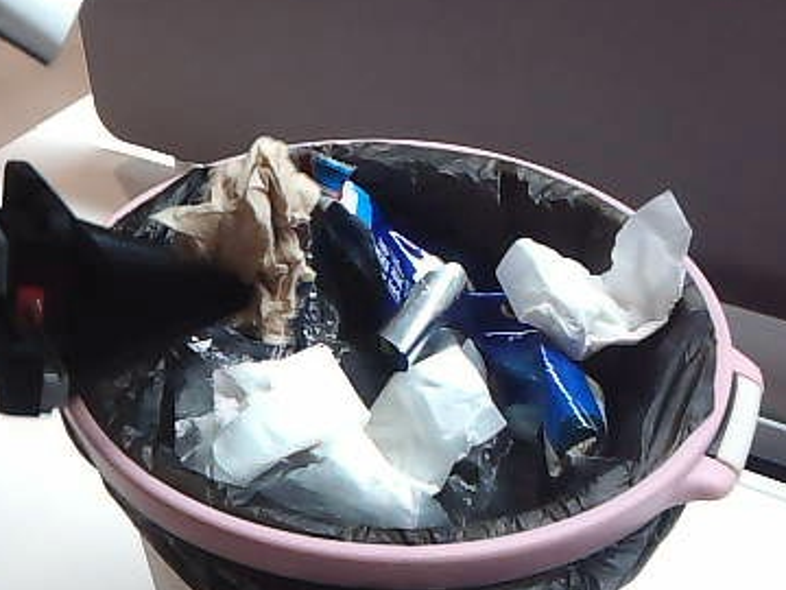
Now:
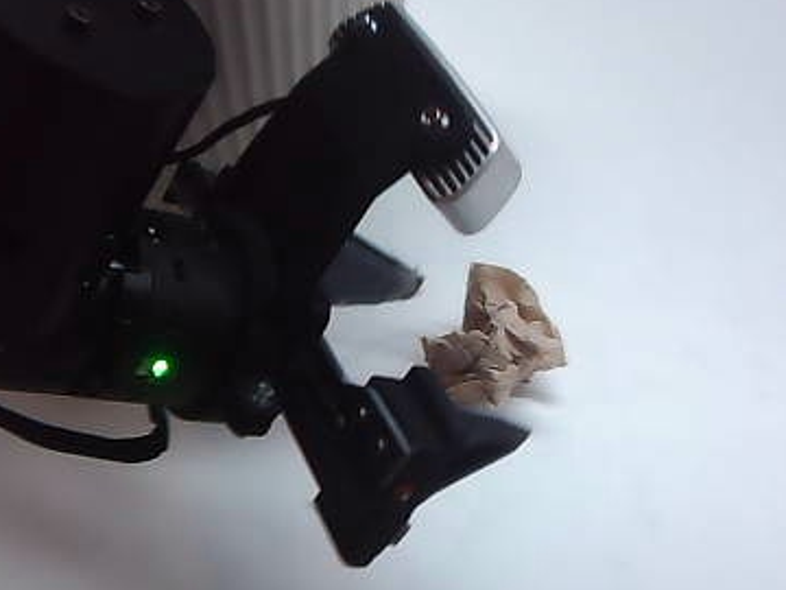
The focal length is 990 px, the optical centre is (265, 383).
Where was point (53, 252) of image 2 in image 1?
moved
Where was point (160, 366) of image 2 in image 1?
moved
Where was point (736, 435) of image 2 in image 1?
out of view
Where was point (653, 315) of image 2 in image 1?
out of view
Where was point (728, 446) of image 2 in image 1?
out of view
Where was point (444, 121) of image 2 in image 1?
moved
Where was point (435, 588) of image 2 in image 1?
out of view
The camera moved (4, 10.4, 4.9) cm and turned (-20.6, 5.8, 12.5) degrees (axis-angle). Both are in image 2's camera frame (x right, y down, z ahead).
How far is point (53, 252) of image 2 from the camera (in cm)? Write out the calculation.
Same point in image 1: it moved, so can't triangulate
Estimated depth: about 22.2 cm
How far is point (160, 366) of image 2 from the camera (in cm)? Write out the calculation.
Same point in image 1: it moved, so can't triangulate
Estimated depth: about 27.7 cm
